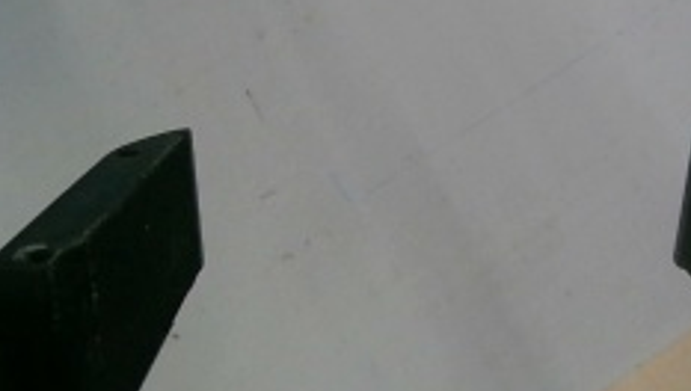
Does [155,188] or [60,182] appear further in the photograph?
[60,182]

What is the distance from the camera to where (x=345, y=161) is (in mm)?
278

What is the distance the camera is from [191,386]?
10.68 inches

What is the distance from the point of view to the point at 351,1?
0.283 m

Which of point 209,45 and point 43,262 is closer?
point 43,262

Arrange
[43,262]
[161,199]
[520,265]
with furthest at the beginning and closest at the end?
[520,265]
[161,199]
[43,262]

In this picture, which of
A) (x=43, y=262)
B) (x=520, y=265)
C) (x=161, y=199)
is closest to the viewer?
(x=43, y=262)

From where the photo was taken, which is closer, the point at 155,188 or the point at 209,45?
the point at 155,188

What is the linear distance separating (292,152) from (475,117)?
81 millimetres

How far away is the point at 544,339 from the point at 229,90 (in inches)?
6.70

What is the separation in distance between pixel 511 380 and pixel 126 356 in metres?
0.220

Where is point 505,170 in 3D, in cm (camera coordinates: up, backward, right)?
(1.1, -27.7, 7.0)

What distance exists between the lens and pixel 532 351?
0.271 meters

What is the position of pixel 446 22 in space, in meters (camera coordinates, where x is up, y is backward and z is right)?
(0.078, -0.282, 0.046)

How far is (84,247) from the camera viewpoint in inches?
2.74

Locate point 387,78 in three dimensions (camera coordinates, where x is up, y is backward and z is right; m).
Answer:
(0.052, -0.280, 0.019)

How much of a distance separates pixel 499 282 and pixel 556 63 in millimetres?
100

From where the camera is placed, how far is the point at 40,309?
2.63 inches

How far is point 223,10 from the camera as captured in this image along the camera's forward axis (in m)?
0.283

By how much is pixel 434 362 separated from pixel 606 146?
11.9cm

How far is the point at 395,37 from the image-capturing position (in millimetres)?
282

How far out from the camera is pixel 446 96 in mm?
279

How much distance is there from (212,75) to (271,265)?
3.38 inches
